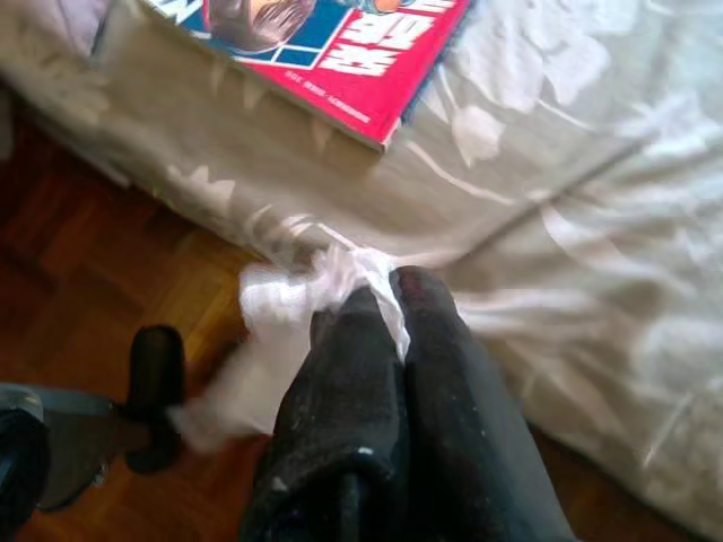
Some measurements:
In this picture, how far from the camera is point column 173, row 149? 26.7 centimeters
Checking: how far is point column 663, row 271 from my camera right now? 25.9 centimeters
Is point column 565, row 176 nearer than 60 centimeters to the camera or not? Yes
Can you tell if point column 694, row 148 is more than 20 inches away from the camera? No
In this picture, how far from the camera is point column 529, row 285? 26.3 centimeters
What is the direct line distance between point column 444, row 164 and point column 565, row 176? 6.9 centimeters
